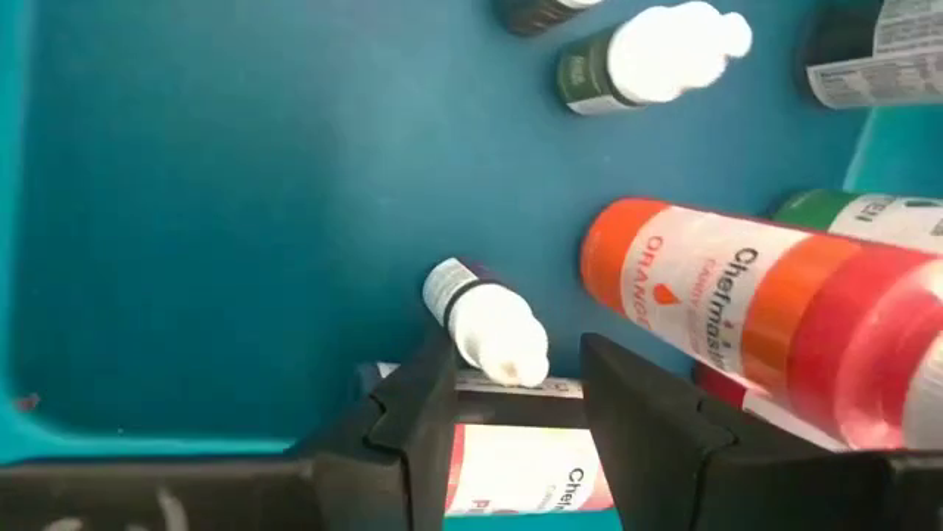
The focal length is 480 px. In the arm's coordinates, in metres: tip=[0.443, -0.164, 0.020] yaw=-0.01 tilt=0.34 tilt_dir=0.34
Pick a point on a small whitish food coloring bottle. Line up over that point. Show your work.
Small whitish food coloring bottle: at (482, 311)
Where the gripper would land: (518, 349)
Error right in the image ≈ -0.011 m
Error up in the image ≈ 0.013 m
Image right, in the arm's axes = (cos(yaw), sin(yaw)) = (cos(-0.01), sin(-0.01)) = (1.000, -0.010)
Image up, in the arm's axes = (-sin(yaw), cos(yaw)) = (0.010, 1.000)
Move = error right · image right + error up · image up = -0.011 · (1.000, -0.010) + 0.013 · (0.010, 1.000) = (-0.011, 0.013) m
New position = tip + move = (0.443, -0.164) + (-0.011, 0.013) = (0.432, -0.151) m
Length of the move = √((-0.011)² + 0.013²) = 0.017 m
Lined up before moving (within 0.02 m)? 0.017 < 0.02, so yes
